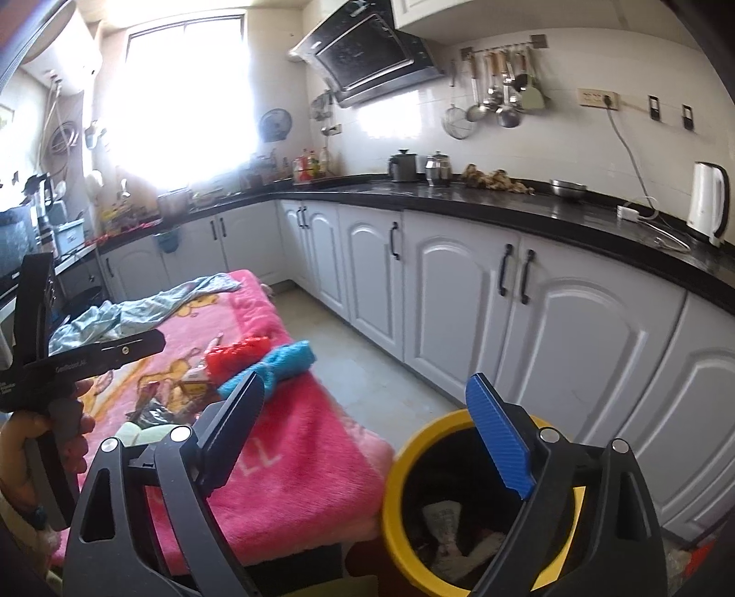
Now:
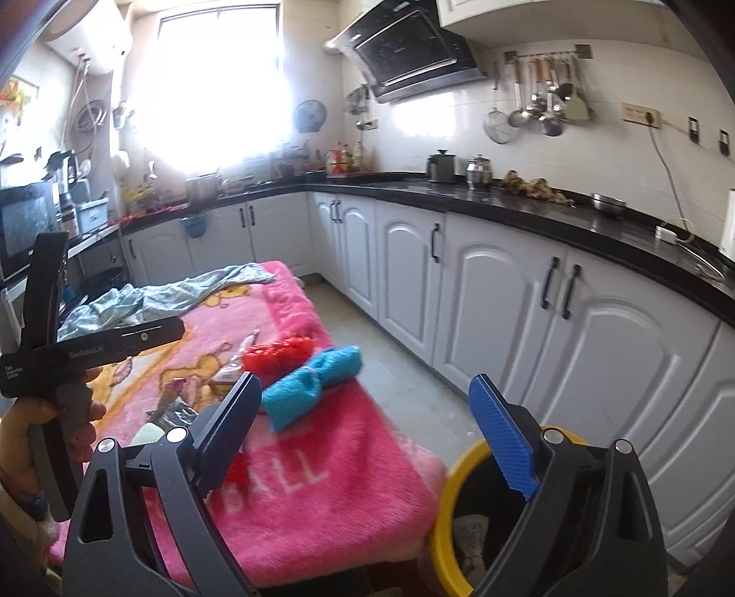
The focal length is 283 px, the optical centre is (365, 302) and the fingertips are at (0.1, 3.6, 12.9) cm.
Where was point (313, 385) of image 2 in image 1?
[267, 378]
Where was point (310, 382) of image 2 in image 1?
[265, 376]
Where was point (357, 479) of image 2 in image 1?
[306, 461]
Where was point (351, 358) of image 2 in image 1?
[301, 352]
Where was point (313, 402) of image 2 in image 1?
[267, 393]
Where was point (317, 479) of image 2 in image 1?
[271, 462]
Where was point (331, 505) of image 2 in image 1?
[283, 485]
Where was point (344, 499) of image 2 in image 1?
[294, 479]
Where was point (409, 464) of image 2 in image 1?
[353, 446]
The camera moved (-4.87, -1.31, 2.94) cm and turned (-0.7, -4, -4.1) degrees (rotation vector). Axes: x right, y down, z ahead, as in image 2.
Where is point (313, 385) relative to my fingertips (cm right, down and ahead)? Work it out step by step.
Match in image 1: (267, 378)
Lens distortion: too large to triangulate
Depth by eye ≈ 32.7 cm
Right of the camera ≈ -6.3 cm
Down from the camera ≈ 10.0 cm
Offset = (right, down, depth) - fingertips = (-6.3, 10.0, 32.7) - (0.1, 3.6, 12.9) = (-6.4, 6.4, 19.8) cm
Between the fingers? no
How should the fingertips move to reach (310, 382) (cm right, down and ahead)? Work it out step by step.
Match in image 1: (265, 376)
Lens distortion: too large to triangulate
Depth by eye ≈ 33.0 cm
Right of the camera ≈ -6.7 cm
Down from the camera ≈ 9.8 cm
Offset = (right, down, depth) - fingertips = (-6.7, 9.8, 33.0) - (0.1, 3.6, 12.9) = (-6.8, 6.2, 20.1) cm
Between the fingers? no
